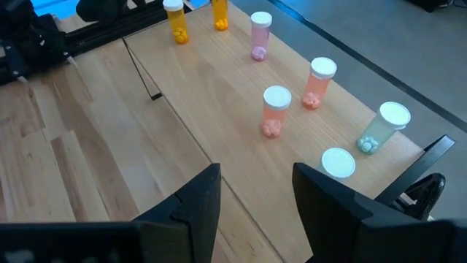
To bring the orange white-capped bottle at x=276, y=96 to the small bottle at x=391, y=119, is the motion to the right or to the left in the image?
right
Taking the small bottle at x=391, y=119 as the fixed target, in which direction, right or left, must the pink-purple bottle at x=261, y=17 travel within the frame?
right
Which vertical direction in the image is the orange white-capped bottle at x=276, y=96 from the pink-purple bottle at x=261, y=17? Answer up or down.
down
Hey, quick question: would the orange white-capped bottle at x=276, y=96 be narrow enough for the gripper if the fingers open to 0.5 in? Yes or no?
no
